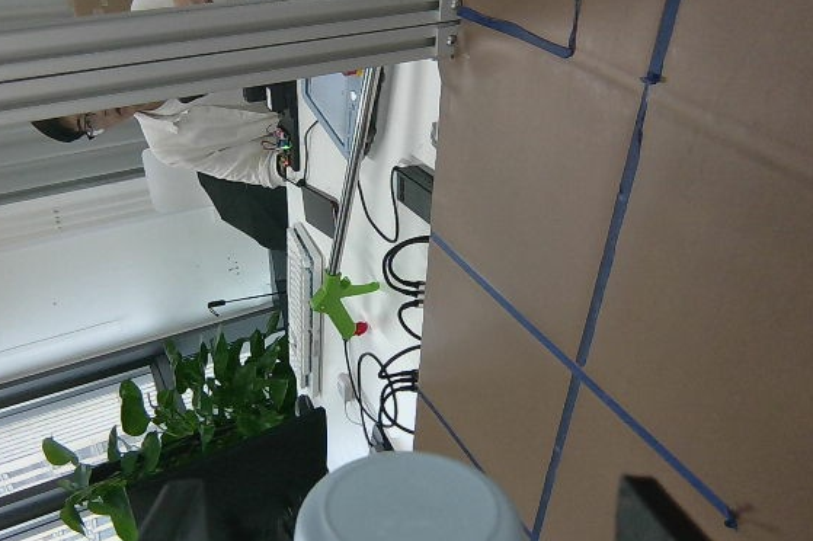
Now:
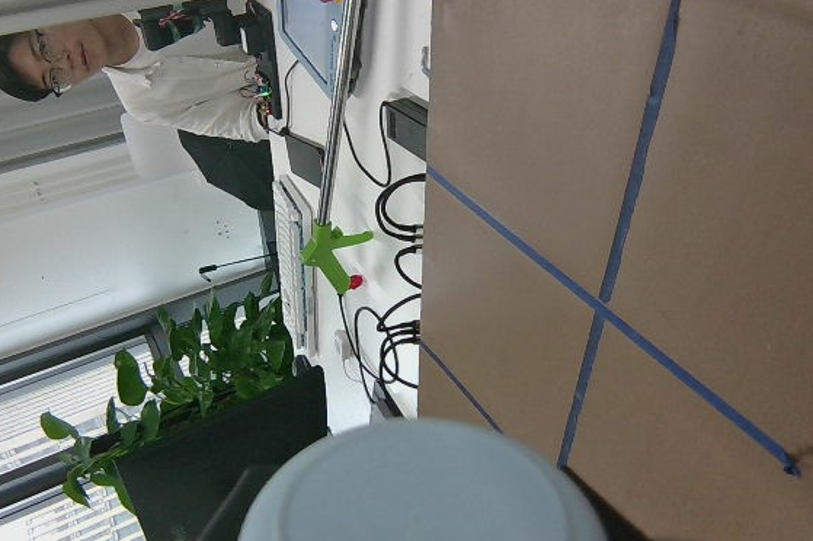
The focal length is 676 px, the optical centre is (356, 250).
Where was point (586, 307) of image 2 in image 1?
[565, 369]
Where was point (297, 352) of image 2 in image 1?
[300, 392]
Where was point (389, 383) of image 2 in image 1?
[387, 427]
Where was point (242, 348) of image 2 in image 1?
[245, 384]
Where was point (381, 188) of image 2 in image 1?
[389, 244]
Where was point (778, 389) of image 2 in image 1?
[721, 452]
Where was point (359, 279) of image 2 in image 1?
[364, 326]
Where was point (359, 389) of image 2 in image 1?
[359, 431]
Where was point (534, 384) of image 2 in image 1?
[518, 436]
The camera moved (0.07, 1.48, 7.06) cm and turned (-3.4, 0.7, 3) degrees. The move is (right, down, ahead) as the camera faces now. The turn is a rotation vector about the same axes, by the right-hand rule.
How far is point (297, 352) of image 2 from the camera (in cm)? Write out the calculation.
Same point in image 1: (300, 392)
Lens distortion: small
Corrected for the turn = (300, 392) rotated by (3.4, -0.7, -3) degrees = (299, 354)
Shift in x = 299 - 297 = 2 px, too small to triangulate
Depth by eye: about 165.6 cm
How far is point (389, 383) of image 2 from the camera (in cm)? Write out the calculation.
Same point in image 1: (387, 427)
Lens distortion: small
Corrected for the turn = (387, 427) rotated by (3.4, -0.7, -3) degrees = (386, 383)
Shift in x = 386 - 389 = -3 px, too small to triangulate
Depth by eye: about 112.0 cm
